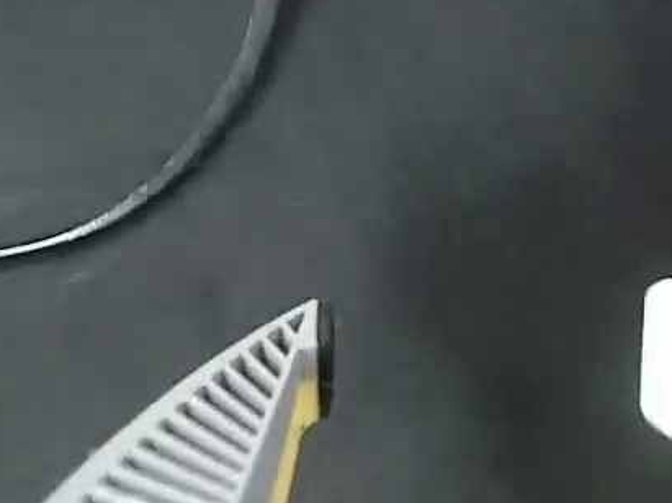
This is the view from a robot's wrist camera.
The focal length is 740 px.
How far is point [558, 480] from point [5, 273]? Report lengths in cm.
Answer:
13.3 cm
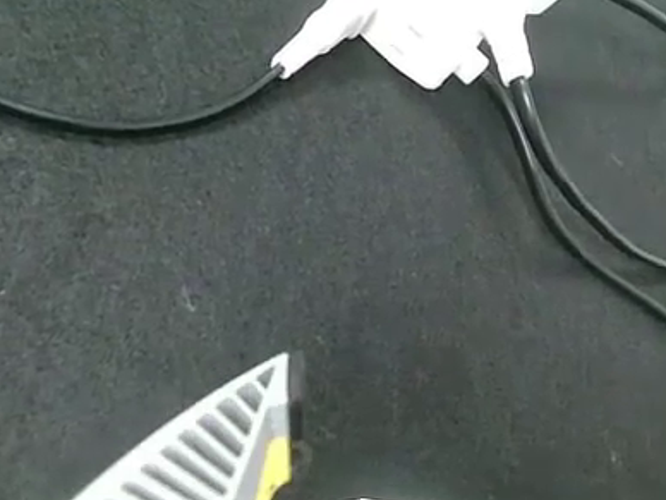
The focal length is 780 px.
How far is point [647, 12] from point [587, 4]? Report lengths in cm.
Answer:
2.5 cm
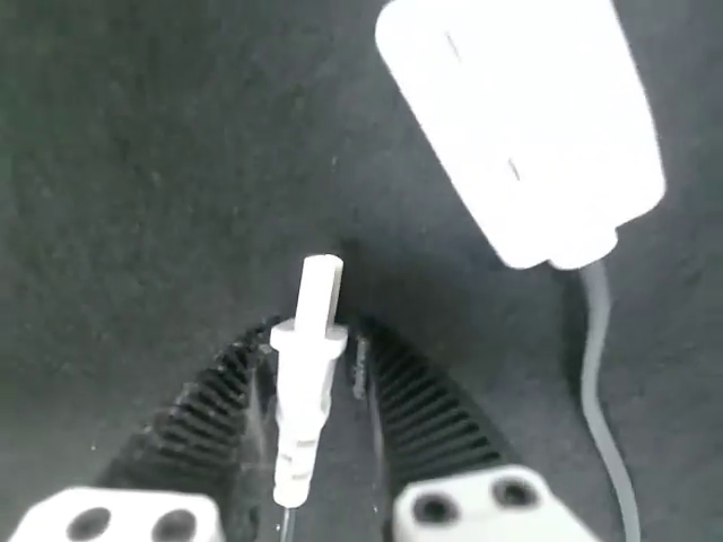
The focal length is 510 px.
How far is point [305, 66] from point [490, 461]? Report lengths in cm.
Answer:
7.9 cm
